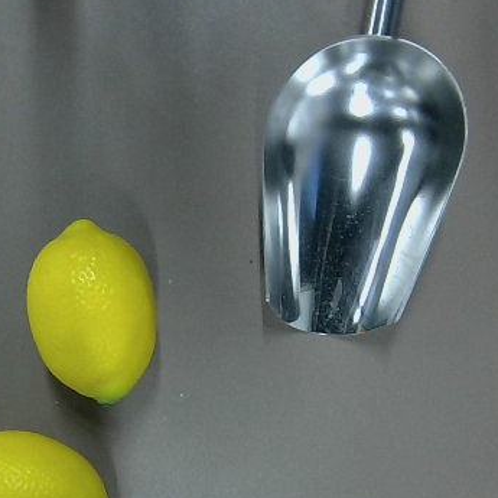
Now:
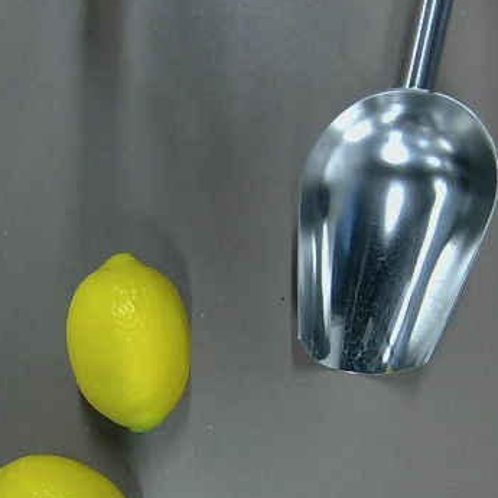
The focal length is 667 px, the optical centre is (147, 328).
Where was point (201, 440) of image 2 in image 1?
[172, 410]
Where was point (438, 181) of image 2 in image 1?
[405, 133]
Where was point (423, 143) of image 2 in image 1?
[389, 94]
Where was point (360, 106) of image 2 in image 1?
[322, 56]
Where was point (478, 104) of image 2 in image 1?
[444, 52]
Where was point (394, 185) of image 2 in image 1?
[361, 139]
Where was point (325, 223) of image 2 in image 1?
[290, 181]
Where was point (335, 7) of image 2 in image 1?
out of view
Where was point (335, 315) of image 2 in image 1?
[304, 276]
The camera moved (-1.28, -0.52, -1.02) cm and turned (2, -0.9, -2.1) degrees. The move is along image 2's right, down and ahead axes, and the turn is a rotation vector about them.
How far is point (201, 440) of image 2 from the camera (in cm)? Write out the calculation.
Same point in image 1: (172, 410)
Lens distortion: small
Without the rotation = (172, 410) rotated by (-2, 0.9, 2.1) degrees = (179, 435)
Parallax in x = 179 − 201 = -22 px
Pixels from centre = 179 − 147 = 32 px
Depth = (focal length × move right − pixels from centre × move ahead) ÷ parallax = (667 × (-1.28) − 32 × (-1.02)) ÷ (-22) = (-853.76 − (-32.64)) ÷ (-22) = -821.12 ÷ (-22) = 37.3 cm
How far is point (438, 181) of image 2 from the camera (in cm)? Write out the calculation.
Same point in image 1: (405, 133)
Lens distortion: small
Without the rotation = (405, 133) rotated by (-2, 0.9, 2.1) degrees = (421, 167)
Parallax in x = 421 − 438 = -17 px
Pixels from centre = 421 − 147 = 274 px
Depth = (focal length × move right − pixels from centre × move ahead) ÷ parallax = (667 × (-1.28) − 274 × (-1.02)) ÷ (-17) = (-853.76 − (-279.48)) ÷ (-17) = -574.28 ÷ (-17) = 33.8 cm
